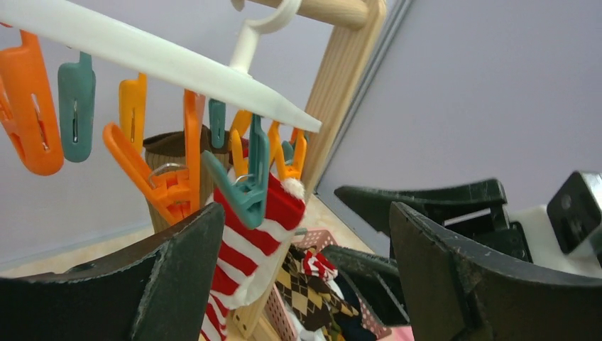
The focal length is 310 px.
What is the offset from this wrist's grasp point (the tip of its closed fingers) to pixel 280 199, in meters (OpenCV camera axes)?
(-0.018, 0.001, 0.066)

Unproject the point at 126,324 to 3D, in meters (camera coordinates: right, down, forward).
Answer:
(-0.041, 0.035, 0.069)

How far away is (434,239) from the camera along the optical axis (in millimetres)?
97

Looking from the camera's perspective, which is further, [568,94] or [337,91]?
[568,94]

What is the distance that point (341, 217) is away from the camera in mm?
1036

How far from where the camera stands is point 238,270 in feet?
0.805

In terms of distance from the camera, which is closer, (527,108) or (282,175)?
(282,175)

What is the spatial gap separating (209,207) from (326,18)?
209 mm

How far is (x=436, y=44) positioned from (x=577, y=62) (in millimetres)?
289

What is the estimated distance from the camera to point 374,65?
88.3 centimetres

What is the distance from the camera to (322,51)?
0.753 m

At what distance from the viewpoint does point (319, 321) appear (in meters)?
0.571

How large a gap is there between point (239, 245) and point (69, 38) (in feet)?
0.533

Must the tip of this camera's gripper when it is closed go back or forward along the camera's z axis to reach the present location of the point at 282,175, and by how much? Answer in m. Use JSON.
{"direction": "forward", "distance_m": 0.104}

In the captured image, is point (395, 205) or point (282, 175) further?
point (282, 175)

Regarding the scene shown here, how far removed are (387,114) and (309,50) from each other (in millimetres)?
309

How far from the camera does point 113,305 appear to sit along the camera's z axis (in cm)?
6.4

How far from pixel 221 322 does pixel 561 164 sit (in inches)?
28.75

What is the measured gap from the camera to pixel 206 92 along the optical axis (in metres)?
0.157

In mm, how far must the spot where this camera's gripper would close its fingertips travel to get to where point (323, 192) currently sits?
961

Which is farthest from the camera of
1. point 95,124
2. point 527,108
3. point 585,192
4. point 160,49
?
point 527,108

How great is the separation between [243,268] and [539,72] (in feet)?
2.407

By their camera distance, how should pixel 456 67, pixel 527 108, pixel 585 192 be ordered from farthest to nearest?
pixel 456 67 → pixel 527 108 → pixel 585 192

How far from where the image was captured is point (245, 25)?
0.217m

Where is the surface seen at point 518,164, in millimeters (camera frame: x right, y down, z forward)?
(485, -14, 693)

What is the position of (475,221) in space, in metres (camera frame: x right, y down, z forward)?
(0.133, 0.040, 0.239)

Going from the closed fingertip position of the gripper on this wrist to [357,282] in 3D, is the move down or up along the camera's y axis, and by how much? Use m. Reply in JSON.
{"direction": "down", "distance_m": 0.060}
